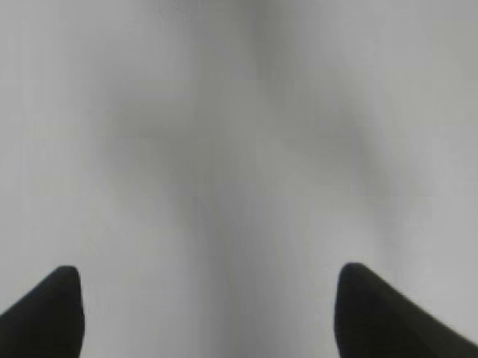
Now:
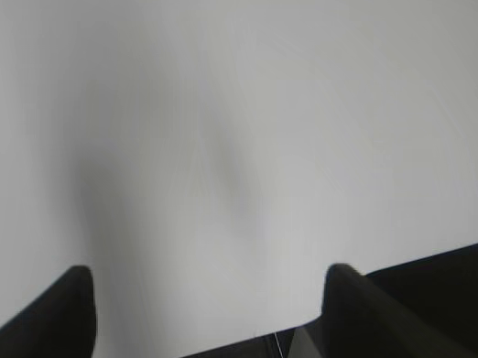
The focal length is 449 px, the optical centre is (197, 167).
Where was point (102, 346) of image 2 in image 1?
out of view
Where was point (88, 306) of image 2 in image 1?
on the gripper
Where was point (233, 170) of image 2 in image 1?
out of view
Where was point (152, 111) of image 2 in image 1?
out of view
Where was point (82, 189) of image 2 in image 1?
out of view
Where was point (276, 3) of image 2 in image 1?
out of view
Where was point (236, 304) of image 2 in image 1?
out of view
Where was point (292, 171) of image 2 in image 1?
out of view
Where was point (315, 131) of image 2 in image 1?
out of view
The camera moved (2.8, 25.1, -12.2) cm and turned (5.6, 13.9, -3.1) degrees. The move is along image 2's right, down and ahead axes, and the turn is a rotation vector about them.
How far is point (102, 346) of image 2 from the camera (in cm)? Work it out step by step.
Same point in image 1: out of view, so can't triangulate
Depth by eye ≈ 32.9 cm
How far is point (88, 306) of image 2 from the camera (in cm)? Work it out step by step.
Same point in image 1: it moves with the camera, so can't triangulate
Depth by eye ≈ 11.3 cm
